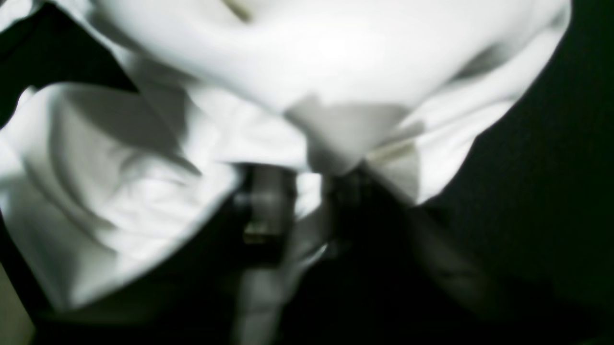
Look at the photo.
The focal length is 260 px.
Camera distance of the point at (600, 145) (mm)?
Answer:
102 mm.
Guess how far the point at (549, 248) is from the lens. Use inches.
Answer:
It's 4.0 in away.
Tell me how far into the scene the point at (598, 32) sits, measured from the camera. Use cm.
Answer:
Close to 10.6 cm.
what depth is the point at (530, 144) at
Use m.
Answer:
Estimated at 0.104 m.
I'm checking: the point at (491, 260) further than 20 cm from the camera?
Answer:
No
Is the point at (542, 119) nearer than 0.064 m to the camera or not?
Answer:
No
